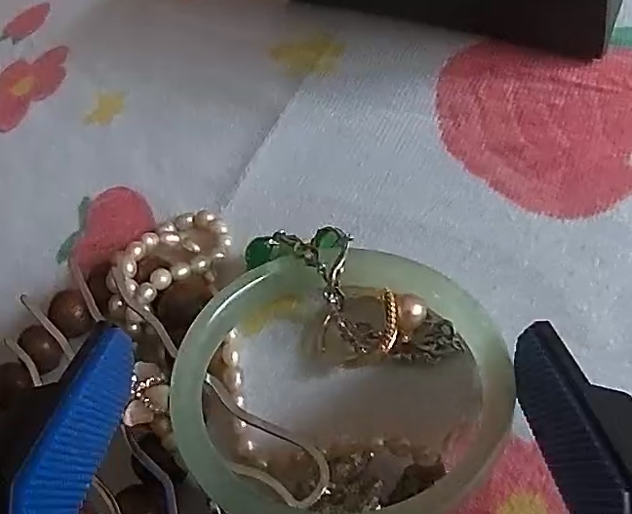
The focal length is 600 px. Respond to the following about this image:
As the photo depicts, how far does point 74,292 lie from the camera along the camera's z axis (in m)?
0.163

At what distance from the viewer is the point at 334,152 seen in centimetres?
17.6

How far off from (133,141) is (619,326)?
16.6cm

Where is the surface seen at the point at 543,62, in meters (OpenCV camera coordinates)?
(0.072, -0.060, 0.173)

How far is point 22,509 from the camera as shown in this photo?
0.224 ft

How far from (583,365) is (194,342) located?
0.279 ft

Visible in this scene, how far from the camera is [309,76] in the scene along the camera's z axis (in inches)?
7.75

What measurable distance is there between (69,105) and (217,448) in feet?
0.551

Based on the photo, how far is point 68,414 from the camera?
86mm

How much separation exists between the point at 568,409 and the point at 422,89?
11.9 cm

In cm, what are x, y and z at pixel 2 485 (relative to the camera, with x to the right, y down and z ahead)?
(-4.2, 3.3, 7.0)

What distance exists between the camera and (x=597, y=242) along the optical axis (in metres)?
0.138

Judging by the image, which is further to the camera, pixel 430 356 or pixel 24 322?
pixel 24 322

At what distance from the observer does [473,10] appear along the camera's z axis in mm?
176

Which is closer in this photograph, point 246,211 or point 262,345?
point 262,345

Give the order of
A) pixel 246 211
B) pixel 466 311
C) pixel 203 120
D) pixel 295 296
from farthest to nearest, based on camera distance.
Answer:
pixel 203 120, pixel 246 211, pixel 295 296, pixel 466 311

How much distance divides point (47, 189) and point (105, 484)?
4.50 inches

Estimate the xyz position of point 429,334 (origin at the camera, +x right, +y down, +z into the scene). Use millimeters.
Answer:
(25, 17, 131)

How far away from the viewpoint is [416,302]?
0.130 meters

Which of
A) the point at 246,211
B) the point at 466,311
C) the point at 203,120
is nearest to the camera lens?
the point at 466,311

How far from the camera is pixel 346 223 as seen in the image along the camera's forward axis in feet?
0.529
